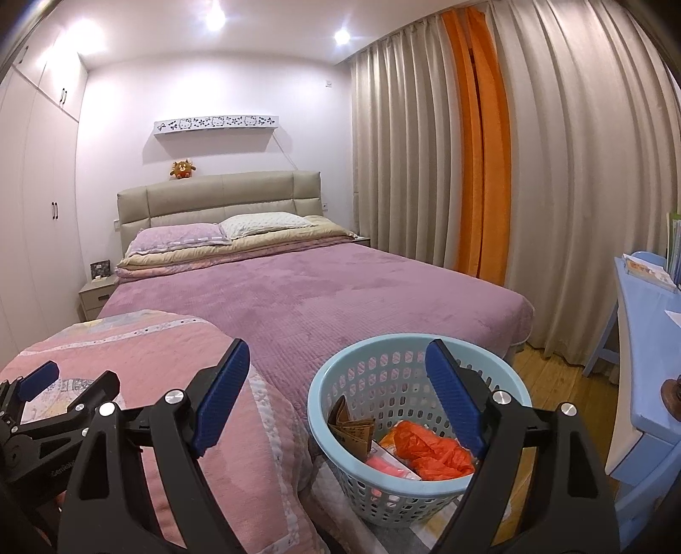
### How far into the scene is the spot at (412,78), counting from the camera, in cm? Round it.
About 172 centimetres.

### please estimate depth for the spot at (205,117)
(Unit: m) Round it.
I'd say 1.77 metres.

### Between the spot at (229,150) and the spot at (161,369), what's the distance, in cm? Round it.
My estimate is 233 centimetres.

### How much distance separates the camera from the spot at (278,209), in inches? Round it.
89 inches from the camera.

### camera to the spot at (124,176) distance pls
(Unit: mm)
Approximately 1575 millimetres.

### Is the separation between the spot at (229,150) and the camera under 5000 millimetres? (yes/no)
Yes

